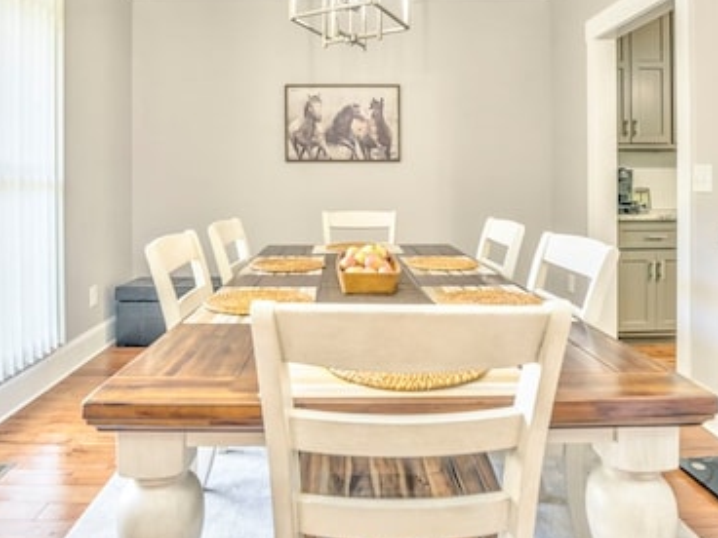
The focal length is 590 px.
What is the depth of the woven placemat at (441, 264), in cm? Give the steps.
Endpoints: (407, 264), (478, 264)
Real span ≈ 27.0 cm
Span in pixels = 478 - 407 = 71 px
Distance = focal length * real span / span in pixels = 590 * 27.0 / 71 = 224.4 cm
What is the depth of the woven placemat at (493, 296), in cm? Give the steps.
Endpoints: (430, 295), (539, 295)
Real span ≈ 30.8 cm
Span in pixels = 539 - 430 = 109 px
Distance = focal length * real span / span in pixels = 590 * 30.8 / 109 = 166.7 cm
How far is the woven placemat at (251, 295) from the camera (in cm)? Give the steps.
Endpoints: (207, 301), (313, 301)
Real span ≈ 30.1 cm
Span in pixels = 313 - 207 = 106 px
Distance = focal length * real span / span in pixels = 590 * 30.1 / 106 = 167.5 cm
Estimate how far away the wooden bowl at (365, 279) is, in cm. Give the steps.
Endpoints: (338, 280), (400, 280)
Real span ≈ 18.0 cm
Span in pixels = 400 - 338 = 62 px
Distance = focal length * real span / span in pixels = 590 * 18.0 / 62 = 171.3 cm
